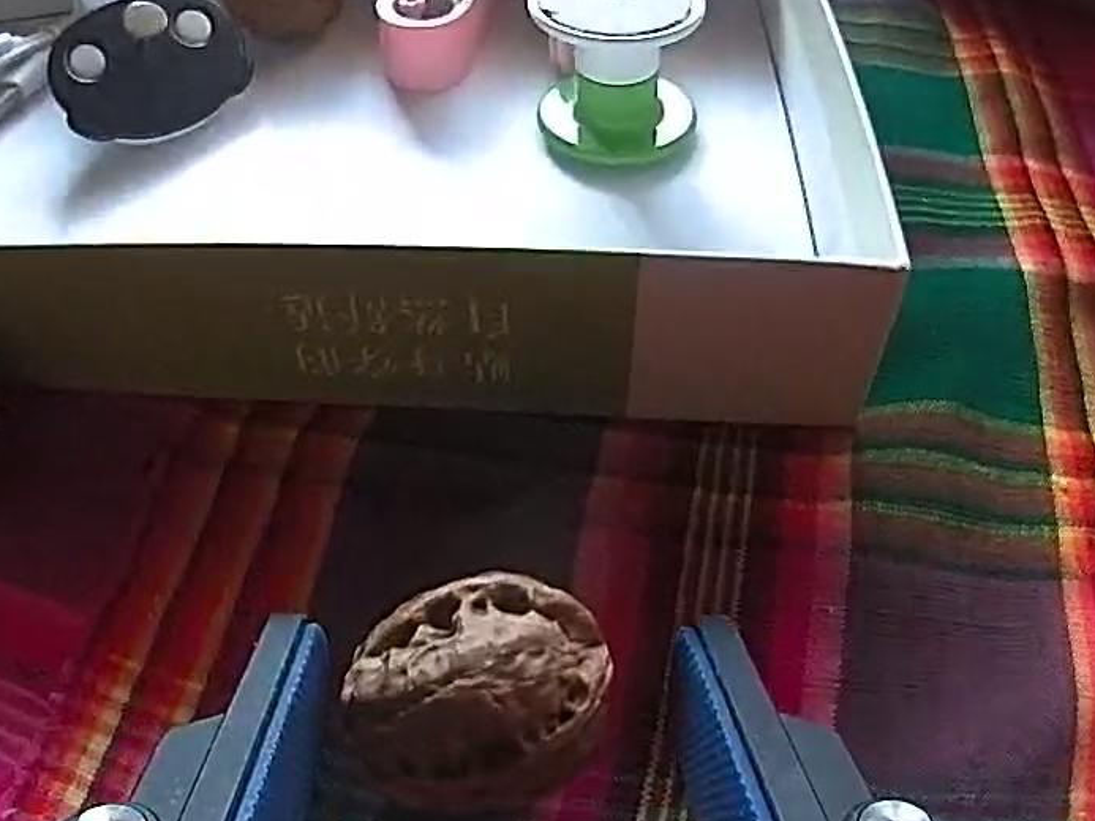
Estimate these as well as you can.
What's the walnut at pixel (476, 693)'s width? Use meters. about 0.030 m
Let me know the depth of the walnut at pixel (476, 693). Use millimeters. about 101 mm
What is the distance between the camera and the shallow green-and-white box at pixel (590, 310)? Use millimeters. about 133 mm
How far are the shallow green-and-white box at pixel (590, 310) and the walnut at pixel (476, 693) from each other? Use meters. about 0.056 m
